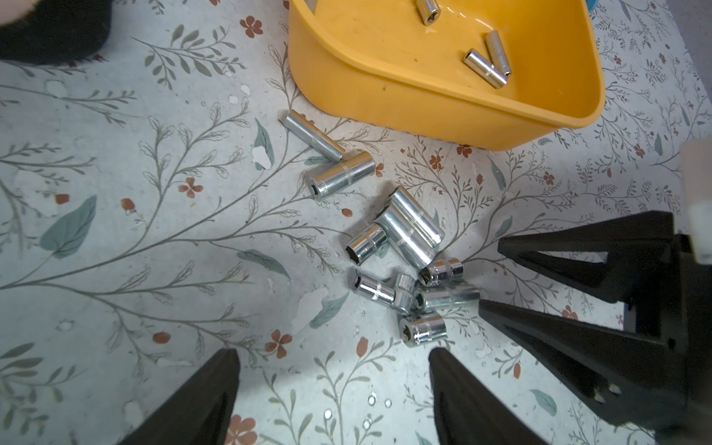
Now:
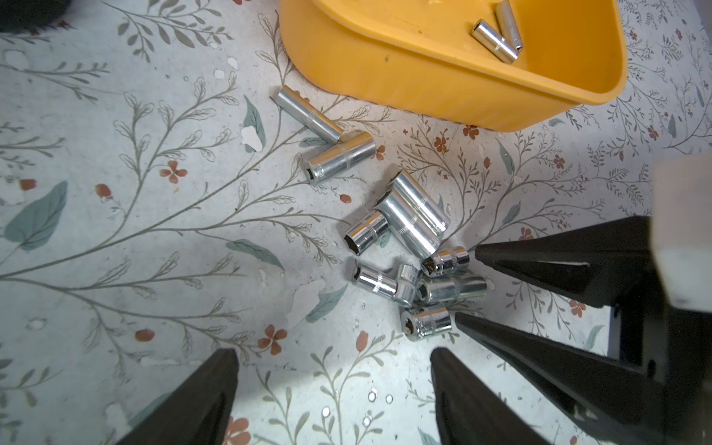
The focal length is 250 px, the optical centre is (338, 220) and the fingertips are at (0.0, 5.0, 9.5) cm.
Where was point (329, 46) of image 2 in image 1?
[332, 76]
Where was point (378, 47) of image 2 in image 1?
[375, 78]
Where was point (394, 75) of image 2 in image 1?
[390, 101]
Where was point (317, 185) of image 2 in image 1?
[321, 200]
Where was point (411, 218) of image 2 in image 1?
[408, 231]
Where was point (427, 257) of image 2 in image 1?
[423, 267]
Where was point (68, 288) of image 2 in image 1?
[94, 293]
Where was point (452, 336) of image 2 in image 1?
[448, 343]
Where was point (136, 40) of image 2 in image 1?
[160, 70]
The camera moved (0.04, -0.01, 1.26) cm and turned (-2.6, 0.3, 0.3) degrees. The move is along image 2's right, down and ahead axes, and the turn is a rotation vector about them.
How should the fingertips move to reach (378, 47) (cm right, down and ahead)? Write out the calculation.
Match in image 1: (375, 78)
Lens distortion: small
Without the rotation = (375, 78) rotated by (2.6, -0.3, -0.3) degrees = (374, 63)
Disparity in y = 63 - 47 = 16 px
Pixels from centre = 63 - 220 = -157 px
Depth = (focal length × move down - pixels from centre × move ahead) / disparity = (250 × (-0.01) - (-157) × 1.26) / 16 = (-2.5 - (-197.82)) / 16 = 195.32 / 16 = 12.2 cm
Right of the camera ≈ 1.9 cm
Down from the camera ≈ -7.9 cm
From the fingertips = (right, down, depth) - fingertips = (1.9, -7.9, 12.2) - (0.0, 5.0, 9.5) = (1.9, -12.9, 2.7) cm
Is that point where the fingertips would close? no
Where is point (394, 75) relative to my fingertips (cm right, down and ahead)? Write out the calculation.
Match in image 1: (390, 101)
Lens distortion: small
Without the rotation = (390, 101) rotated by (2.6, -0.3, -0.3) degrees = (389, 87)
Disparity in y = 87 - 75 = 12 px
Pixels from centre = 87 - 220 = -133 px
Depth = (focal length × move down - pixels from centre × move ahead) / disparity = (250 × (-0.01) - (-133) × 1.26) / 12 = (-2.5 - (-167.58)) / 12 = 165.08 / 12 = 13.8 cm
Right of the camera ≈ 3.1 cm
Down from the camera ≈ -7.5 cm
From the fingertips = (right, down, depth) - fingertips = (3.1, -7.5, 13.8) - (0.0, 5.0, 9.5) = (3.1, -12.5, 4.3) cm
Is that point where the fingertips would close? no
